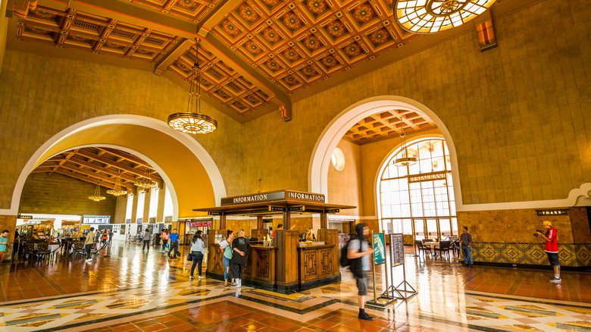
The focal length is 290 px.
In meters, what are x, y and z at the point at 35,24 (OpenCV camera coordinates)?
(-8.56, -4.66, 9.41)

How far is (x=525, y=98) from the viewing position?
310 inches

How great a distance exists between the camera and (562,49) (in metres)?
7.52

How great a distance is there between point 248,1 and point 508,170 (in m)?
9.33

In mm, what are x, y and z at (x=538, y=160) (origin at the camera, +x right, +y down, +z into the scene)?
(6468, -151, 7598)

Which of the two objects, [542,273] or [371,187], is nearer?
[542,273]

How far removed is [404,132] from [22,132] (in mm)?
17453

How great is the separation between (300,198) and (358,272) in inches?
118

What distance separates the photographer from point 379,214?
59.5 ft

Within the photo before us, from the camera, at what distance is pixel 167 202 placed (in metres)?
23.7

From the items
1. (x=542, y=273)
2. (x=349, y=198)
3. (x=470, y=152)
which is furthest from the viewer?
(x=349, y=198)

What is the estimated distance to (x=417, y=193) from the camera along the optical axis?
17484 mm

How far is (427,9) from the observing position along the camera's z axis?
255 inches

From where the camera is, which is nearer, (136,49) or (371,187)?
(136,49)

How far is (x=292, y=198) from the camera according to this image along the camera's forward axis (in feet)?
21.5

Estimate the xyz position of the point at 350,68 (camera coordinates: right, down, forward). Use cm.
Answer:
(224, -397, 1163)

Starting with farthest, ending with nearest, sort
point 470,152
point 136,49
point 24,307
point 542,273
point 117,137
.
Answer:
point 117,137
point 136,49
point 470,152
point 542,273
point 24,307

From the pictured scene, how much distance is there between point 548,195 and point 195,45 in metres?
12.7

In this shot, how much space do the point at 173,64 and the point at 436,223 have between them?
53.3 feet

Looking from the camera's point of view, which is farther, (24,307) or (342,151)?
(342,151)

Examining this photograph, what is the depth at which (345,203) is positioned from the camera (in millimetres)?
17312

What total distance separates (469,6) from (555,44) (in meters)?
3.05

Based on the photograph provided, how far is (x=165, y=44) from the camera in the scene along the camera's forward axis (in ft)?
38.0
